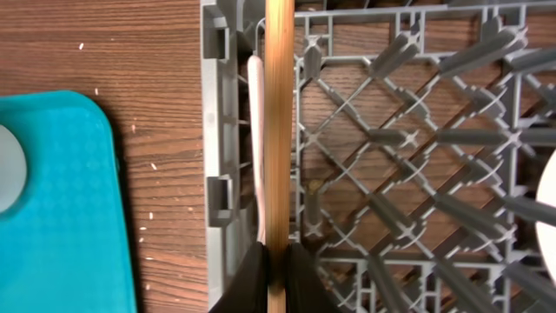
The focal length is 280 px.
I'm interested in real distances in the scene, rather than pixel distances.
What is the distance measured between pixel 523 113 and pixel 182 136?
0.968 feet

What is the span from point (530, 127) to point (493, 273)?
0.120 metres

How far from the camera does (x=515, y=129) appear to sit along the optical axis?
0.726ft

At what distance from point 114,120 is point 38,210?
12.9cm

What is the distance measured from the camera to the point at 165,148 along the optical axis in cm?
27.1

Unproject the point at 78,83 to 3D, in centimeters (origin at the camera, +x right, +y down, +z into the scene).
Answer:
(-19.6, -7.2, 27.8)

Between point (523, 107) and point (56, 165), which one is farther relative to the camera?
point (56, 165)

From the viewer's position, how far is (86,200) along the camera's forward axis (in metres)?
0.283

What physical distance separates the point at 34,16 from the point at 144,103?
14.6 cm

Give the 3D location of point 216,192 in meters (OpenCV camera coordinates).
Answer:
(-0.034, 0.022, 0.165)

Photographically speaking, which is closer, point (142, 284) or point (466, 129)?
point (466, 129)

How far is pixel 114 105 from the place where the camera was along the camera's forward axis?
275 millimetres

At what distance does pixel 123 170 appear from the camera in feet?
0.911

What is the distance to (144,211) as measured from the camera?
0.912 ft

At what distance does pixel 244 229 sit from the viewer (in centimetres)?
20.5

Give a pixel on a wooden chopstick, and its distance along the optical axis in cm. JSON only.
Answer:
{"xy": [278, 130], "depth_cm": 8.0}

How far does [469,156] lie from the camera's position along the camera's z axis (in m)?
0.234

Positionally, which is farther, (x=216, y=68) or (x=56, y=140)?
(x=56, y=140)
